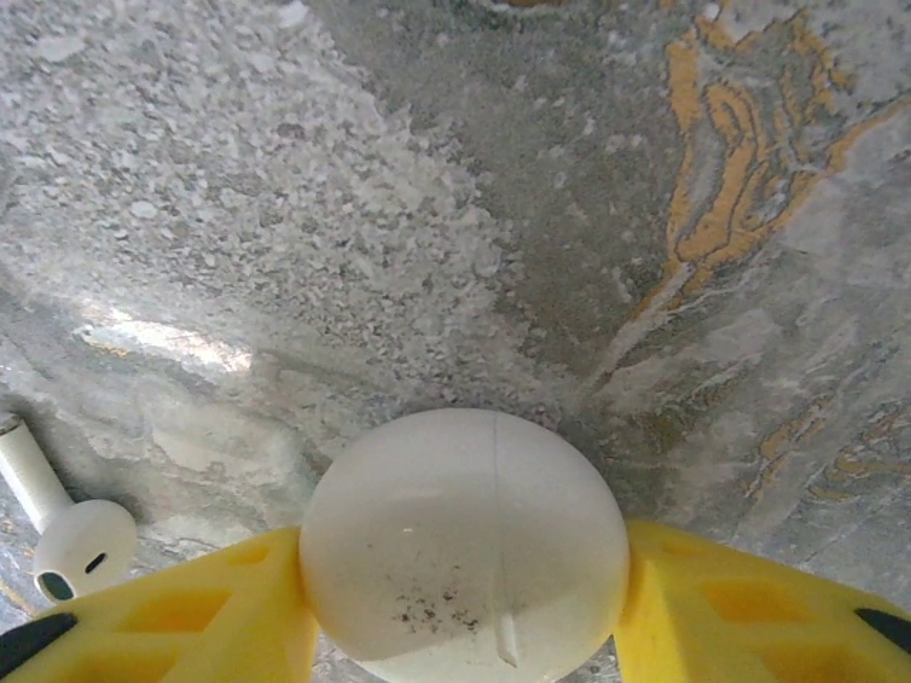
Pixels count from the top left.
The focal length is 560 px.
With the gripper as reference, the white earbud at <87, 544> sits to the left.
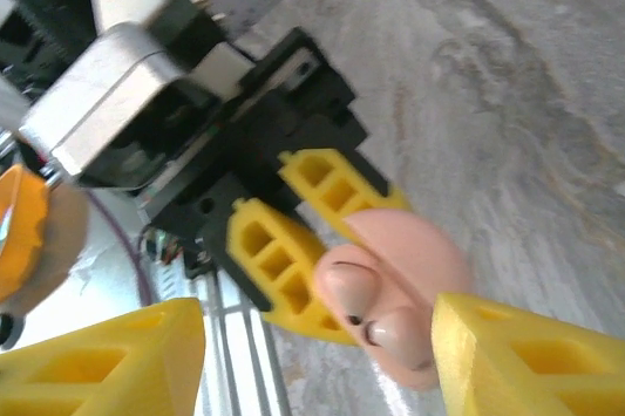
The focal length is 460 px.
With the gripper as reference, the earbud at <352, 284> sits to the right.
